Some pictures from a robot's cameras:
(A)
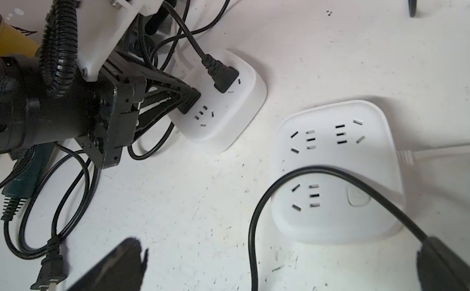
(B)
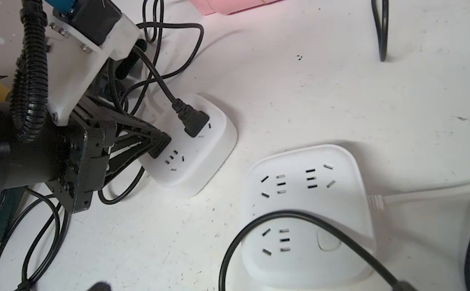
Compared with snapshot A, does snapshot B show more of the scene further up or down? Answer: Up.
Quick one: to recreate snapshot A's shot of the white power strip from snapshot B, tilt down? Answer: Yes.
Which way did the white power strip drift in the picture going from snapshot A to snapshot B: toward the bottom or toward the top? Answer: Toward the bottom.
